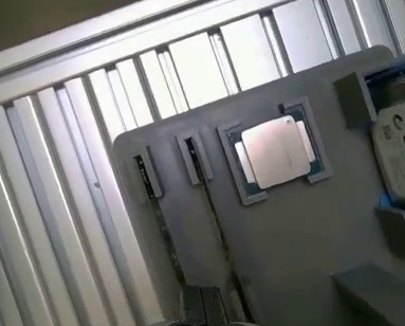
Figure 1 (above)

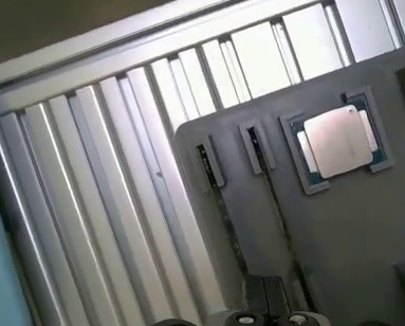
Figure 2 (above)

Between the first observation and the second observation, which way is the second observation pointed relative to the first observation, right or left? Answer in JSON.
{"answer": "left"}
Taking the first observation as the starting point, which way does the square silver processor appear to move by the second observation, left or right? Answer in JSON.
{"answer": "right"}
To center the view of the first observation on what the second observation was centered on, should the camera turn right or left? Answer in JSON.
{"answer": "left"}
